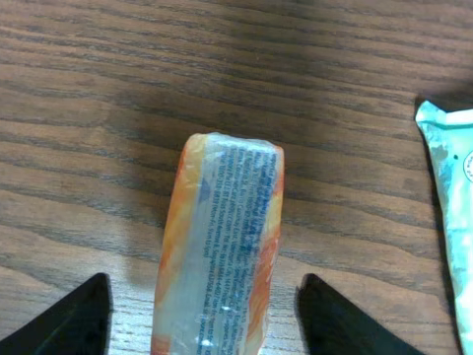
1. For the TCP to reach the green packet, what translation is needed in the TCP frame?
Right 0.10 meters; up 0.04 meters; forward 0.04 meters
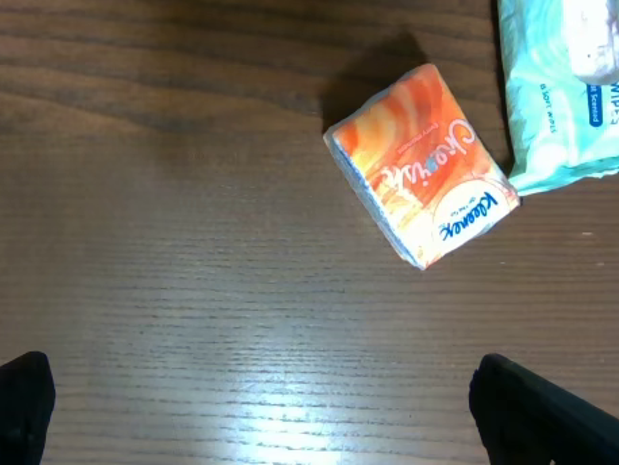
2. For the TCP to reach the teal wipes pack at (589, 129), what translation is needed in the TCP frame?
Right 0.14 meters; up 0.03 meters; forward 0.11 meters
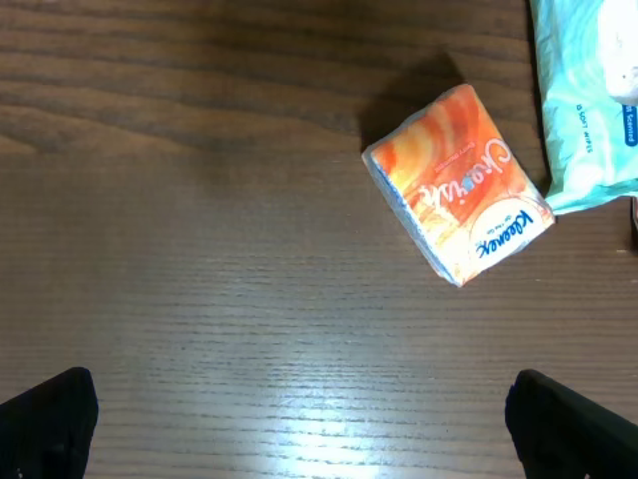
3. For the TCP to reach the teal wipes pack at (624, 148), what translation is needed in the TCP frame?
Right 0.14 meters; up 0.03 meters; forward 0.11 meters
